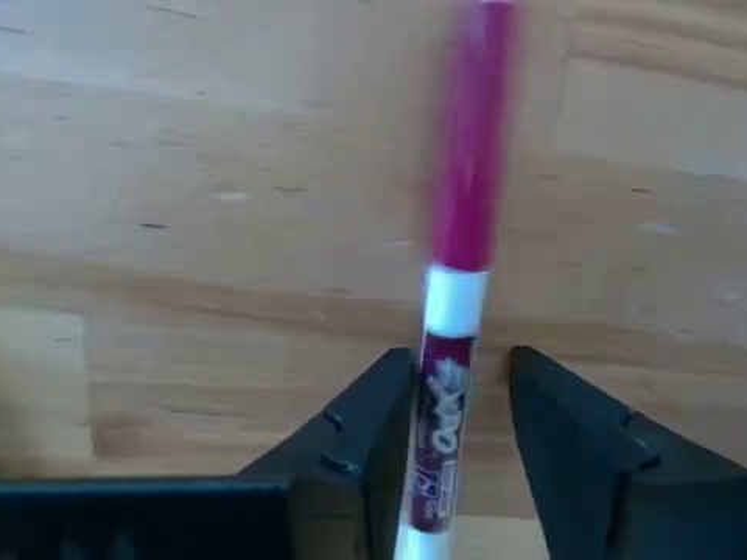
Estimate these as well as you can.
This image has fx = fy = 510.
Prompt: Determine whether the pink marker at pixel (478, 78) is within 14 cm of the end-effector fingertips. Return a boolean.
Response: True

